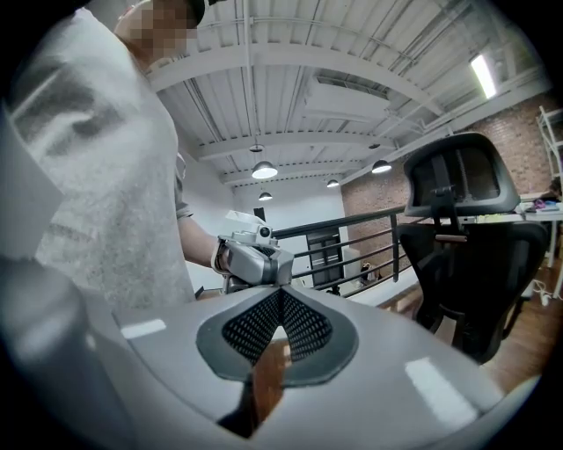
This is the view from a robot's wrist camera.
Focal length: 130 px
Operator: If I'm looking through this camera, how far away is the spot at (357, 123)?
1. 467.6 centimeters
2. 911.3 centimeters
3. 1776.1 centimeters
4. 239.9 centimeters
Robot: 4. 239.9 centimeters
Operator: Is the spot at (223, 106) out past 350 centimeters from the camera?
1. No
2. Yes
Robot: 1. No
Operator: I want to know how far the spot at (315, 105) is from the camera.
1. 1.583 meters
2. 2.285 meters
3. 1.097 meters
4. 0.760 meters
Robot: 1. 1.583 meters
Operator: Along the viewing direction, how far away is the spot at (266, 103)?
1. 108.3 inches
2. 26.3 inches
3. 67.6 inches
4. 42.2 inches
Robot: 3. 67.6 inches
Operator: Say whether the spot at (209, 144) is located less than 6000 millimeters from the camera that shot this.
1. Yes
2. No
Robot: 1. Yes
